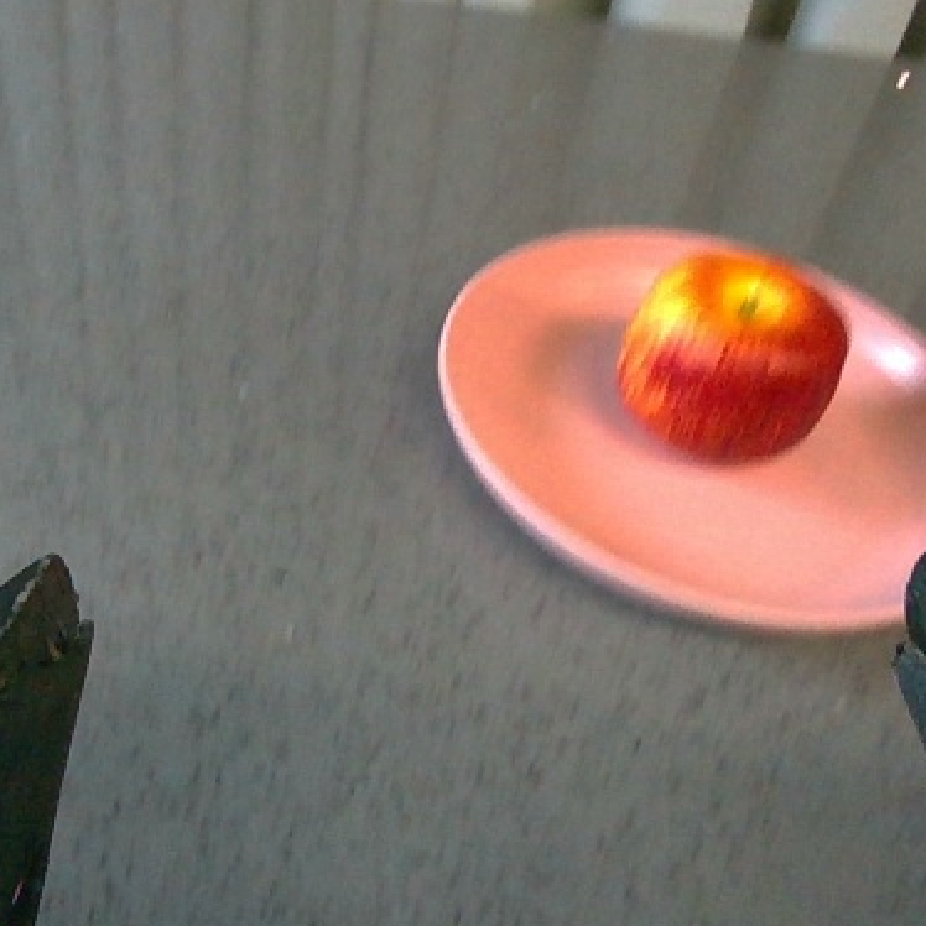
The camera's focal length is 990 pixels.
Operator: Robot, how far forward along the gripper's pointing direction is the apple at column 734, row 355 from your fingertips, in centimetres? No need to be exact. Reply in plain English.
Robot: The approach depth from the fingertips to the apple at column 734, row 355 is about 19 centimetres.
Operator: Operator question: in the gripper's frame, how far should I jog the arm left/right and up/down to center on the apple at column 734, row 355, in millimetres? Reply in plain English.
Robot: The in-plane displacement from the gripper axis to the apple at column 734, row 355 amounts to 99 millimetres to the right and 81 millimetres down.
